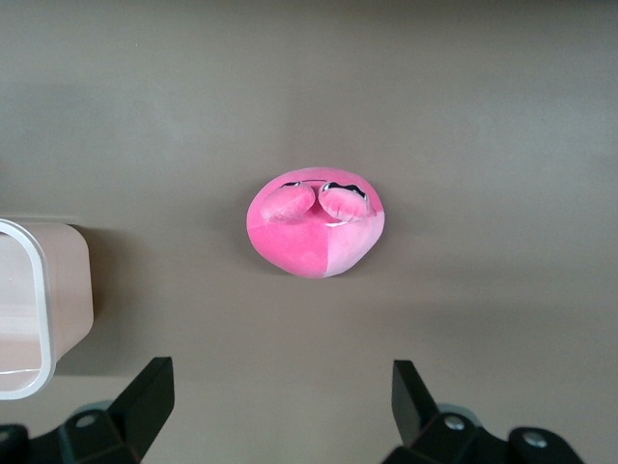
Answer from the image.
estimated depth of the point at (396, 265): 58.5 cm
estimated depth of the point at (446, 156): 55.9 cm
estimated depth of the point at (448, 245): 57.9 cm
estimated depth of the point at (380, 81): 54.5 cm
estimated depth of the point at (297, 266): 47.0 cm
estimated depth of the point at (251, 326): 60.6 cm
